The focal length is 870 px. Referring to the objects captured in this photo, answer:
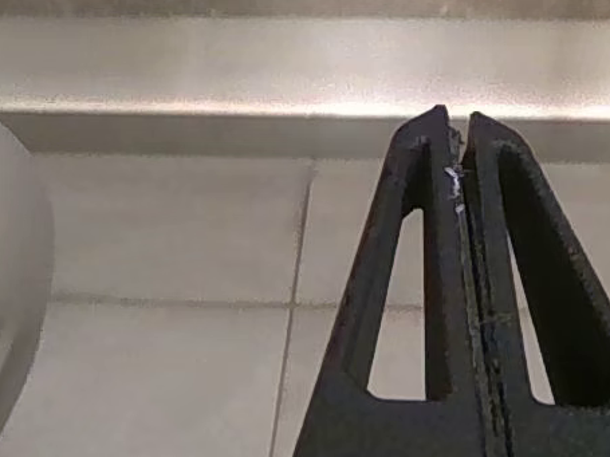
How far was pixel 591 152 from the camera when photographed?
3.667 ft

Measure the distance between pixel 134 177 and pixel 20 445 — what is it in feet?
1.26

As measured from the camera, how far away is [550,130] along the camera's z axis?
110.0cm

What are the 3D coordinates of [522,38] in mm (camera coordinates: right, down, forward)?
(261, -228, 1019)

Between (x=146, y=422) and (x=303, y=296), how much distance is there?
0.22 metres

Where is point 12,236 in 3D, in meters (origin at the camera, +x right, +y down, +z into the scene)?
(-0.103, 0.002, 0.325)

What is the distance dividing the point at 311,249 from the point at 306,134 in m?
0.17

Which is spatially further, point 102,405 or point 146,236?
point 146,236

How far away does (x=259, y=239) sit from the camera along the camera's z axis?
3.611 feet

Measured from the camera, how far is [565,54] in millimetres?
1031

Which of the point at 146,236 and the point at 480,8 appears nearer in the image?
the point at 480,8

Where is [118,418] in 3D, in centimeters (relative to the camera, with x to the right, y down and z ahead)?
(-19.3, 19.8, 95.8)

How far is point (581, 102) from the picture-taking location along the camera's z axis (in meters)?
1.08

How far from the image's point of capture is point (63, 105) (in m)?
1.18

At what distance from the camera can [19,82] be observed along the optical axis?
1.17 metres

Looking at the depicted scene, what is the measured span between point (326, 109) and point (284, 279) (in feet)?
0.76

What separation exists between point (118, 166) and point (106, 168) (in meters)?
0.02

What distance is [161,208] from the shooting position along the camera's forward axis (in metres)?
1.15

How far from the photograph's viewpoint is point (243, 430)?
93.3 cm

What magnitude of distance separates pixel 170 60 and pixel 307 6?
21.4cm
